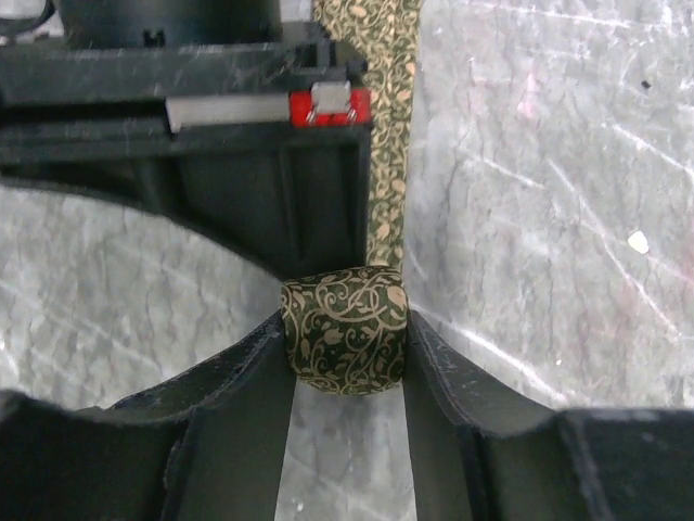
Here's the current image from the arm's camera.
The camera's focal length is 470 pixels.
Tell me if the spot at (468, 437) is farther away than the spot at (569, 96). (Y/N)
N
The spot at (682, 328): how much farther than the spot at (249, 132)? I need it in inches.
The spot at (682, 328) is farther by 3 inches.
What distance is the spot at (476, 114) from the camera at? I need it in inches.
Estimated at 9 inches.
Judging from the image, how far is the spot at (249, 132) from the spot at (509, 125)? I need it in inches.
Approximately 6 inches.
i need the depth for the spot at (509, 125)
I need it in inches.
Roughly 9 inches.
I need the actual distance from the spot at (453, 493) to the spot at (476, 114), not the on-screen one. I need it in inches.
Roughly 8 inches in a straight line.
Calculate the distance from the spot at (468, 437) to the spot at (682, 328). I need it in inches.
Roughly 8 inches.
